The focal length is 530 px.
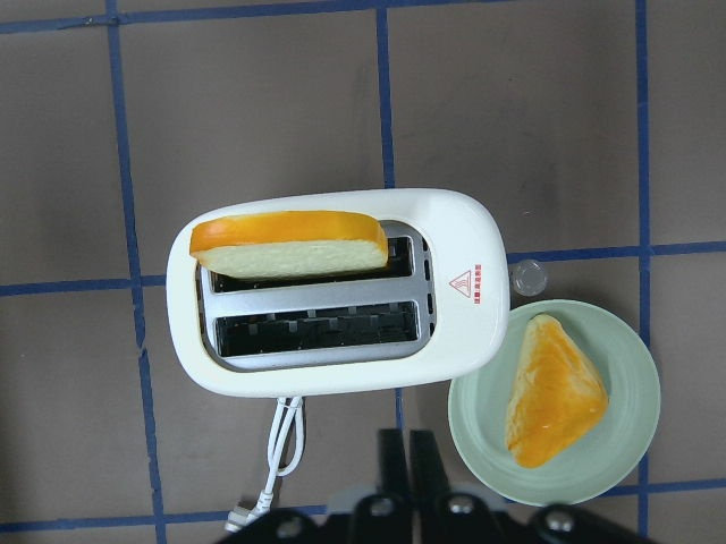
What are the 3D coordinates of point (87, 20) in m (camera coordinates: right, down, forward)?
(-0.252, -0.228, 0.476)

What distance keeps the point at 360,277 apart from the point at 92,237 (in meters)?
0.294

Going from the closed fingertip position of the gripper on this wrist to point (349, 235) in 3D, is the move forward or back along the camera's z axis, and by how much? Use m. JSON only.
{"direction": "forward", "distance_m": 0.096}

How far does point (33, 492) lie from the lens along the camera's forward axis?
1.721 feet

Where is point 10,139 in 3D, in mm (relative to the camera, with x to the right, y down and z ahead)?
(-329, -123, 487)

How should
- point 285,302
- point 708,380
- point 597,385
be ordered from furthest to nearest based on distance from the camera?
point 708,380 → point 597,385 → point 285,302

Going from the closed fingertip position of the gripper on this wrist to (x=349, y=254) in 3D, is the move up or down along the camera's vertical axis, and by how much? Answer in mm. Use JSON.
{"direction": "up", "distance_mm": 67}

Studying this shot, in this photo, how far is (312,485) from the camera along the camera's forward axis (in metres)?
0.518

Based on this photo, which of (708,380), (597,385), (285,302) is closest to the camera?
(285,302)

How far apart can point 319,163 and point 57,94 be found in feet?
0.815

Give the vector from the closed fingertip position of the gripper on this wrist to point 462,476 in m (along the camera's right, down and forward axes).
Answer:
(0.084, 0.144, 0.360)

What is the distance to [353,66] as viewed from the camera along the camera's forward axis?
1.578ft

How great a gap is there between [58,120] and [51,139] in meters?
0.019

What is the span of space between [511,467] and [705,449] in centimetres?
19.6

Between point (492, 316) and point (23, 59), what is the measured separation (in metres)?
0.475

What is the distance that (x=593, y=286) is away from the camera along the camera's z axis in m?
0.502

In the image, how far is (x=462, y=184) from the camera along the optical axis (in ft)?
1.614

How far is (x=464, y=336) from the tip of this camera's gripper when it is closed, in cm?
18.3

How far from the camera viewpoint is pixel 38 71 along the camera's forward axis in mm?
480

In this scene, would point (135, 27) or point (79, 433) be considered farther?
point (79, 433)

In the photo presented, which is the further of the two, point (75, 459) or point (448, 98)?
point (75, 459)

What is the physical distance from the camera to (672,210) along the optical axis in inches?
19.48

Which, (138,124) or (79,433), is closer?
(138,124)

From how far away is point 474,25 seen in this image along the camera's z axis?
478 mm

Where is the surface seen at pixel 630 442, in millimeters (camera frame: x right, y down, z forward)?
(251, 162, 500)

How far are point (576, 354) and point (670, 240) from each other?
0.146m

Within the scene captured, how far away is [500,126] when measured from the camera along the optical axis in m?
0.487
